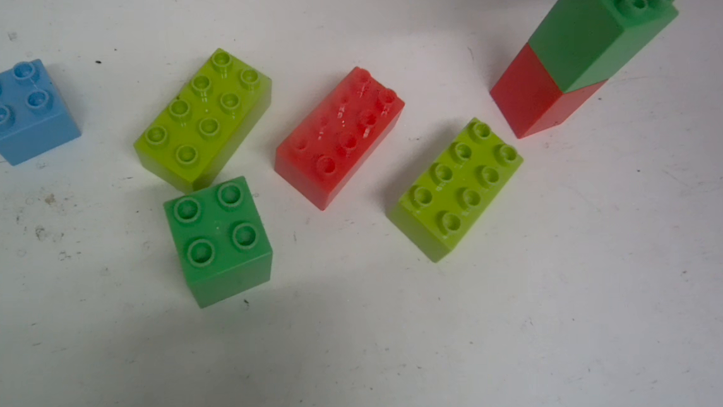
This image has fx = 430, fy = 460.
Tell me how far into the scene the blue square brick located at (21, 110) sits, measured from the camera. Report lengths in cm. It's roughly 18.3 cm from the lens.
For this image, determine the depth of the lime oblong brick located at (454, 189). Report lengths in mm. Somewhere near 196 mm.
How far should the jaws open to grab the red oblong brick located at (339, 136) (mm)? I'd estimate 33 mm.
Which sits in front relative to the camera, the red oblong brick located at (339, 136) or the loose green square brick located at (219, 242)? Should be the loose green square brick.
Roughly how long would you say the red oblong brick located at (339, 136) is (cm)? I'd guess 6.6 cm.
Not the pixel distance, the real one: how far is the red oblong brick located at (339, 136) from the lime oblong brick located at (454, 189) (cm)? Around 5.8 cm.
